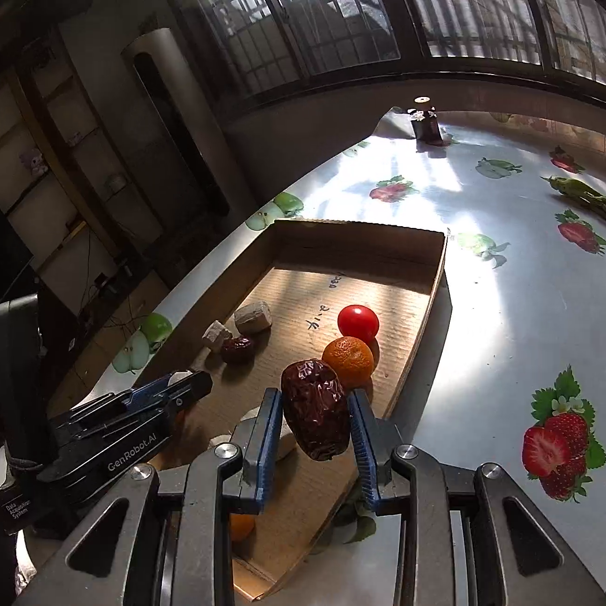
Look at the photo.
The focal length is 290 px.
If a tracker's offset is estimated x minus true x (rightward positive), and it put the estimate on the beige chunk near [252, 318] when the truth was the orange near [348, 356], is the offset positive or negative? negative
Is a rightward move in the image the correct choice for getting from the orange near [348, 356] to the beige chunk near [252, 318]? no
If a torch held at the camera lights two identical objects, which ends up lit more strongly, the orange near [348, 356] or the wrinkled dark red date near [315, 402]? the wrinkled dark red date
